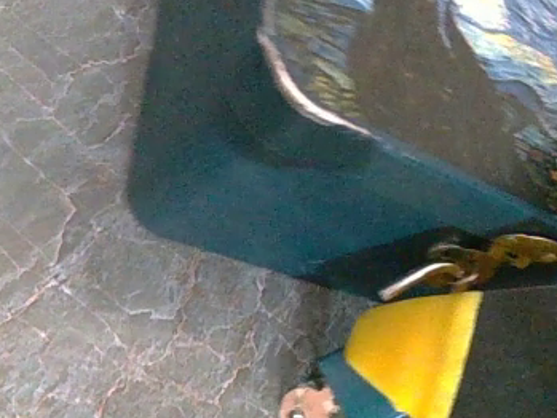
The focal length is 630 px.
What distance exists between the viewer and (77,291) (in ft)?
0.505

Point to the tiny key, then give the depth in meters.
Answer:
(302,414), 0.177 meters

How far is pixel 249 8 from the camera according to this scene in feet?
0.402

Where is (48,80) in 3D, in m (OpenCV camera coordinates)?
(-0.062, -0.034, 0.171)

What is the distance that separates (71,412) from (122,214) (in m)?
0.053

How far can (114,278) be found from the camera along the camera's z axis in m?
0.160

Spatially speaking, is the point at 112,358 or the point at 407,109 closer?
the point at 407,109

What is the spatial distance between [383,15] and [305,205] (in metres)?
0.045

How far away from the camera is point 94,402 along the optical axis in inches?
5.76

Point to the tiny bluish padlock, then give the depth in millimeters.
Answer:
(361, 402), 170 millimeters

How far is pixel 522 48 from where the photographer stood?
0.167 m

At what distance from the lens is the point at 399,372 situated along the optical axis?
15.6cm

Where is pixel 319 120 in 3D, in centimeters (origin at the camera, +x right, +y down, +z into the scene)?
(0.7, -1.6, 11.4)

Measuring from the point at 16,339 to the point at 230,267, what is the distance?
0.204 ft

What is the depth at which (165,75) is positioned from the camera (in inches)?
6.69

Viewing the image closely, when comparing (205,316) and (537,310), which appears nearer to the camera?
(537,310)

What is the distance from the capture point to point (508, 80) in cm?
15.7

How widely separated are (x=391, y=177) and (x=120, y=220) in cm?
7.6
